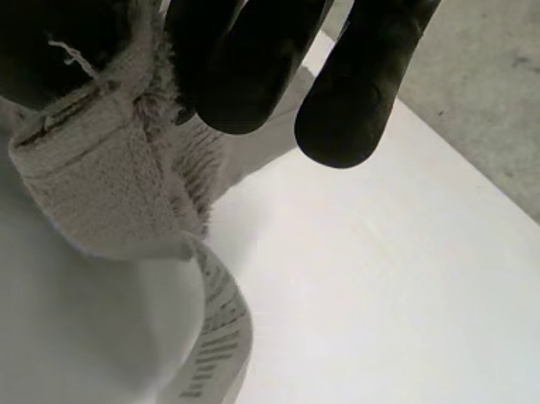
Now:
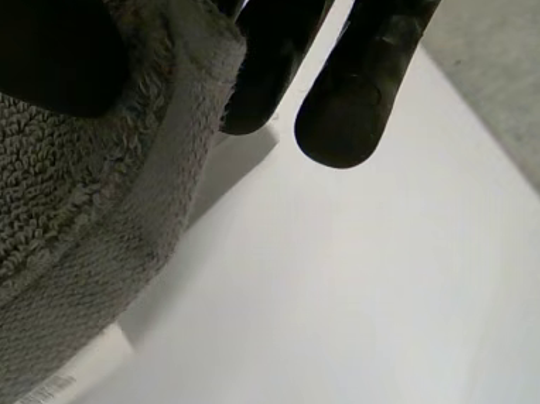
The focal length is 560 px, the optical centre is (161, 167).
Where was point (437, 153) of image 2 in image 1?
[455, 196]
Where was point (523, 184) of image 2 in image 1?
[524, 216]
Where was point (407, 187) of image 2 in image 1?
[450, 230]
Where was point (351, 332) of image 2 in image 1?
[471, 374]
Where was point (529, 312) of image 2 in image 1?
out of view
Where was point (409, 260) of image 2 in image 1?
[482, 298]
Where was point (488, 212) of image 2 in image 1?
[513, 246]
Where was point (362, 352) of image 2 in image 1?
[487, 392]
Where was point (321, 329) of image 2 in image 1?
[449, 374]
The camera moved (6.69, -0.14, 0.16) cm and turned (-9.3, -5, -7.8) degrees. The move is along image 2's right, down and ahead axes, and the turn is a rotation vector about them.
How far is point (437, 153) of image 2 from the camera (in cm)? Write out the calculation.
In image 1: (455, 196)
Lens distortion: small
With the camera's turn undone = (455, 196) rotated by (9.3, 5, 7.8) degrees = (519, 149)
Disparity in x = 519 - 437 = 82 px
Pixels from centre = 519 - 161 = 358 px
Depth = (focal length · move right - pixels from centre · move ahead) / disparity = (560 · 6.69 - 358 · 0.16) / 82 = (3746.4 - 57.28) / 82 = 3689.12 / 82 = 45.0 cm
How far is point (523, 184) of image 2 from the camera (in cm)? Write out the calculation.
In image 1: (524, 216)
Lens distortion: small
With the camera's turn undone = (524, 216) rotated by (9.3, 5, 7.8) degrees = (590, 180)
Disparity in x = 590 - 523 = 67 px
Pixels from centre = 590 - 161 = 429 px
Depth = (focal length · move right - pixels from centre · move ahead) / disparity = (560 · 6.69 - 429 · 0.16) / 67 = (3746.4 - 68.64) / 67 = 3677.76 / 67 = 54.9 cm
